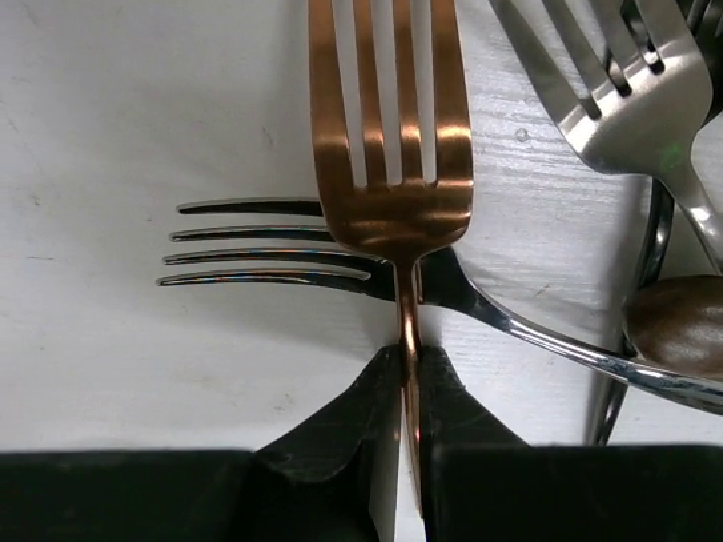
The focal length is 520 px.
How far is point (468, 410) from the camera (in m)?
0.094
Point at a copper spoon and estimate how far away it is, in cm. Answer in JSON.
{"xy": [702, 325], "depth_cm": 12.1}
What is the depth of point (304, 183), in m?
0.106
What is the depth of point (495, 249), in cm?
12.3
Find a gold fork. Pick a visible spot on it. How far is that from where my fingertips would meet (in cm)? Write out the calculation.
Where the fingertips would meet: at (409, 356), depth: about 14.9 cm
Gold fork: at (404, 221), depth: about 9.8 cm
Forward = object depth - fingertip depth = 9.8 - 14.9 = -5.1 cm
Right of the fingertips: about 0.1 cm
Down from the fingertips: about -3.1 cm
Distance = sqrt(forward^2 + right^2 + down^2) = sqrt((-5.1)^2 + 0.1^2 + (-3.1)^2) = 6.0 cm
